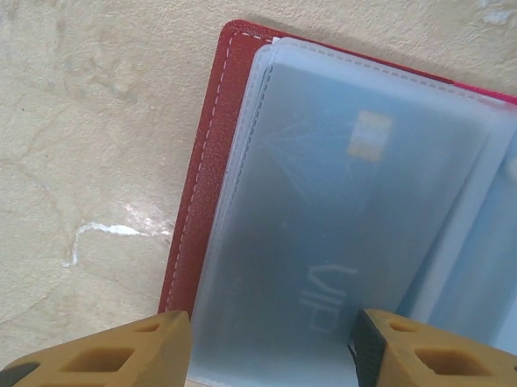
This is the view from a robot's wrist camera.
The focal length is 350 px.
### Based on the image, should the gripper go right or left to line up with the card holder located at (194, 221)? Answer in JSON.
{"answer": "left"}

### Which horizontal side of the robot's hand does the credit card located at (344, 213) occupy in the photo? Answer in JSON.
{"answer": "right"}

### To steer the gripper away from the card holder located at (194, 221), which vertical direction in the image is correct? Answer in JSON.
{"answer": "down"}

